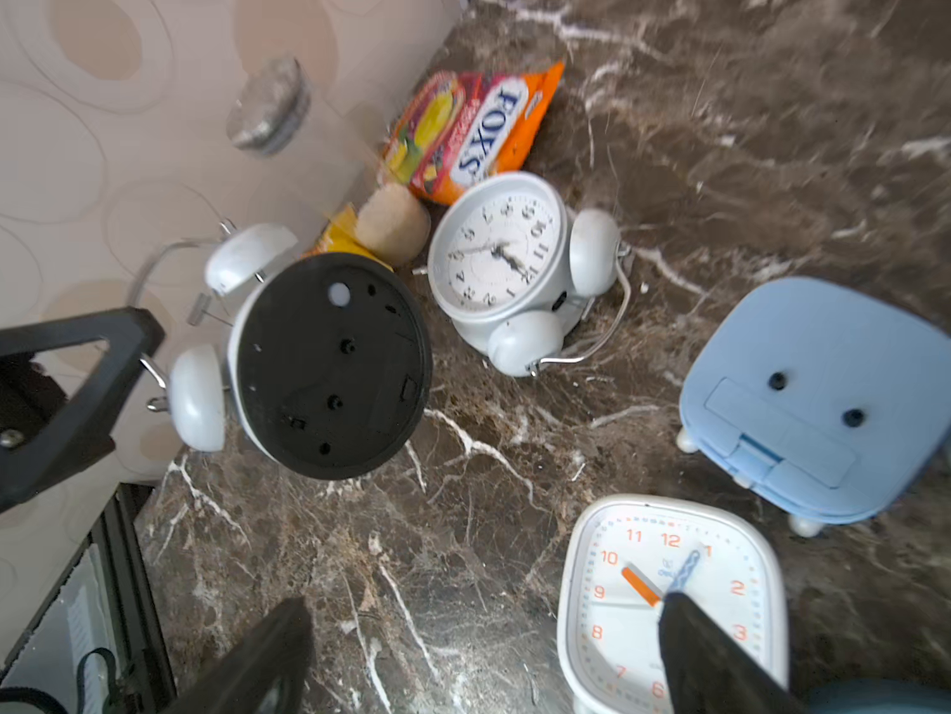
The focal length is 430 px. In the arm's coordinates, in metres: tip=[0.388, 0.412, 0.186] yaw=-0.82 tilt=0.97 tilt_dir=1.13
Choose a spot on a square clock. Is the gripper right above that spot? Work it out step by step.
Square clock: pixel (619, 612)
Where the gripper would land: (618, 595)
Offset right in the image ≈ 0.000 m
Offset up in the image ≈ -0.006 m
Image right, in the arm's axes = (cos(yaw), sin(yaw)) = (cos(-0.82), sin(-0.82)) = (0.682, -0.731)
Image up, in the arm's axes = (-sin(yaw), cos(yaw)) = (0.731, 0.682)
Move = offset right * image right + offset up * image up = 0.000 * (0.682, -0.731) + (-0.006) * (0.731, 0.682) = (-0.004, -0.004) m
New position = tip + move = (0.388, 0.412) + (-0.004, -0.004) = (0.384, 0.408) m
Distance to move = sqrt((-0.004)^2 + (-0.004)^2) = 0.006 m
Lined up (within 0.02 m)? 0.006 < 0.02, so yes
